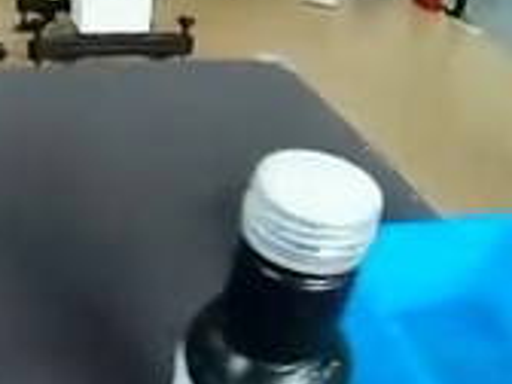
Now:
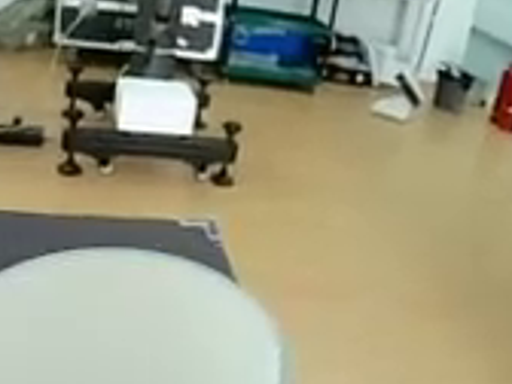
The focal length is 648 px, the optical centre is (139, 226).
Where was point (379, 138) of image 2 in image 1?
[311, 24]
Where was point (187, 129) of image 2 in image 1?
[145, 27]
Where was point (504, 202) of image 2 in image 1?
[439, 73]
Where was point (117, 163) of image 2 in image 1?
[84, 64]
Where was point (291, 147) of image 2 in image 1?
[231, 38]
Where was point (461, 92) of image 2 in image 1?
out of view
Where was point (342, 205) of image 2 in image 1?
hidden
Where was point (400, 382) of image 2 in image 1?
hidden
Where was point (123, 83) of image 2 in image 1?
out of view
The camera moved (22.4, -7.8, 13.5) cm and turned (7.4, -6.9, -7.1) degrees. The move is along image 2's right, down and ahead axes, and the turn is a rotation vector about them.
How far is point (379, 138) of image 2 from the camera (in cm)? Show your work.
Match in image 1: (311, 24)
Lens distortion: too large to triangulate
Depth by eye ≈ 317.8 cm
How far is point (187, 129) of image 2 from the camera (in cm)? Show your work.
Match in image 1: (145, 27)
Lens distortion: too large to triangulate
Depth by eye ≈ 243.0 cm
